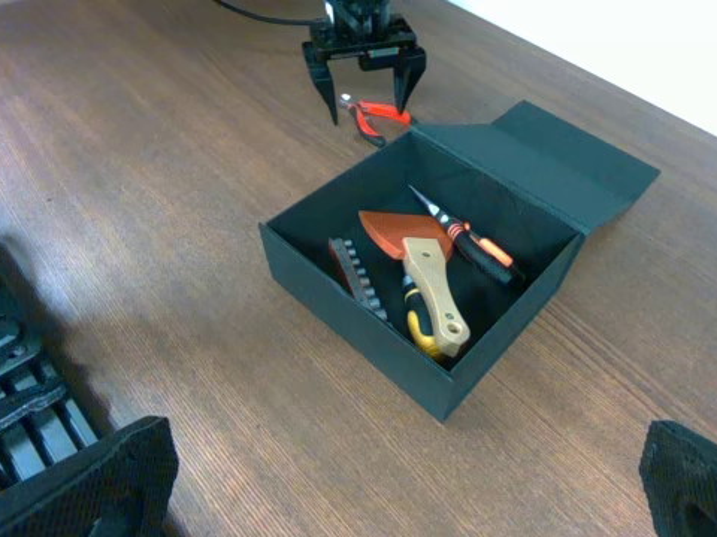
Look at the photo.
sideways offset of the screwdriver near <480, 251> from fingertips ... right 2.5 inches
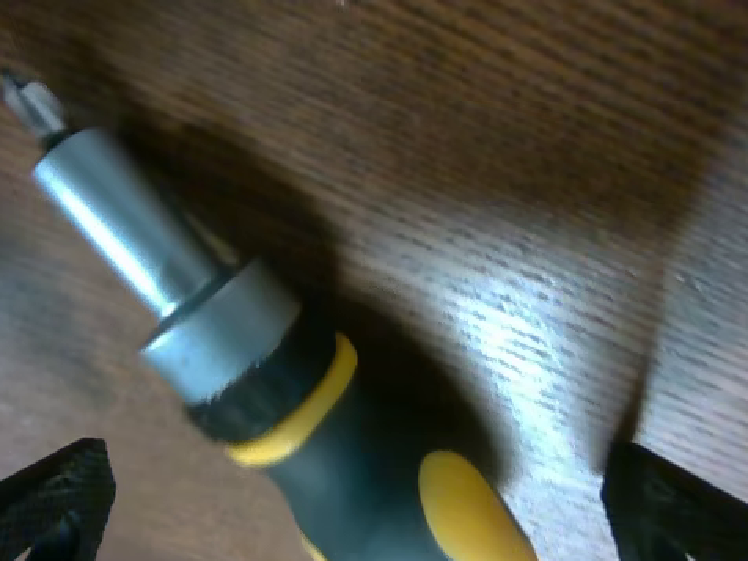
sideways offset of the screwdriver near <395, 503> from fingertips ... right 0.2 inches
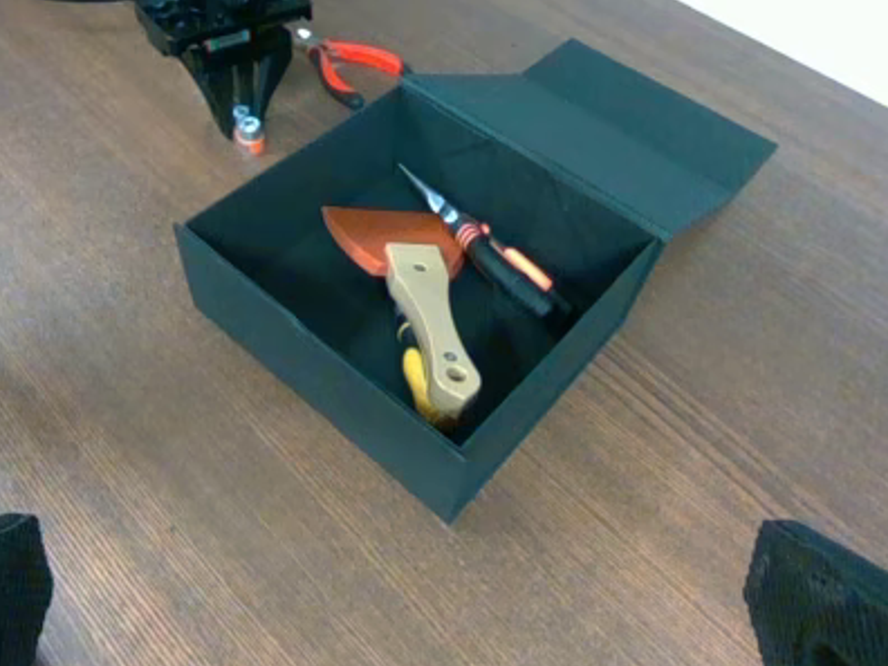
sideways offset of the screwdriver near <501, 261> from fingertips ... right 2.4 inches
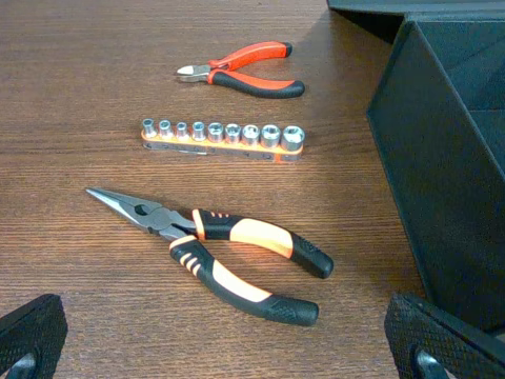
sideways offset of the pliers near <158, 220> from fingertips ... left 1.7 inches
